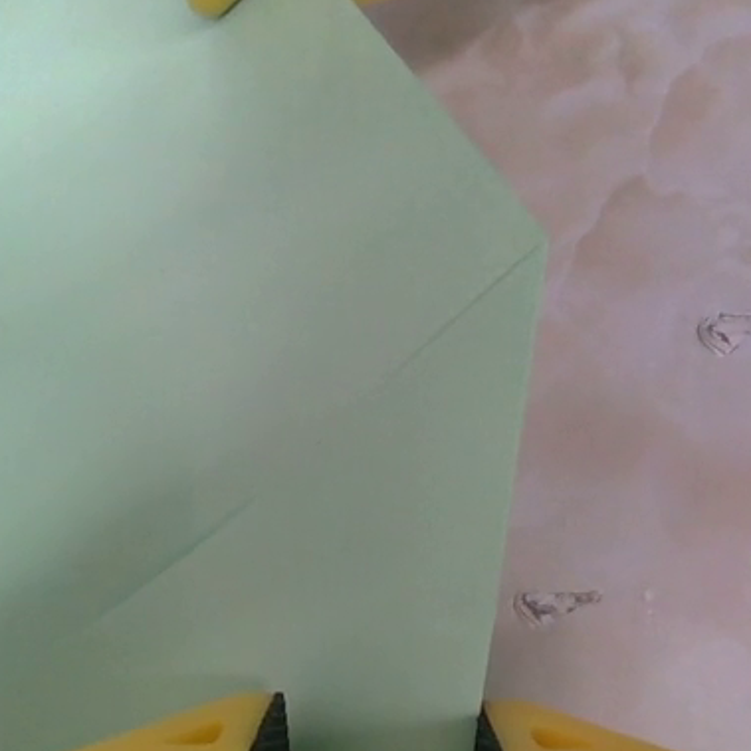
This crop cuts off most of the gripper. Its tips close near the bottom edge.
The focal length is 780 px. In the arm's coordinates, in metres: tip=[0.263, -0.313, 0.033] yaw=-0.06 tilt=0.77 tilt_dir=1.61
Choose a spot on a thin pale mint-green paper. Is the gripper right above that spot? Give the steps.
Thin pale mint-green paper: pixel (143, 296)
Going straight down, the gripper lands at: (389, 729)
Error right in the picture ≈ -0.042 m
Error up in the picture ≈ 0.071 m
Picture right, in the arm's axes = (cos(yaw), sin(yaw)) = (cos(-0.06), sin(-0.06)) = (0.998, -0.060)
Picture up, in the arm's axes = (-sin(yaw), cos(yaw)) = (0.060, 0.998)
Move = error right × picture right + error up × picture up = -0.042 × (0.998, -0.060) + 0.071 × (0.060, 0.998) = (-0.038, 0.073) m
New position = tip + move = (0.263, -0.313) + (-0.038, 0.073) = (0.225, -0.240) m
Length of the move = √((-0.038)² + 0.073²) = 0.082 m
Lined up (within 0.02 m)? 0.082 ≥ 0.02, so no
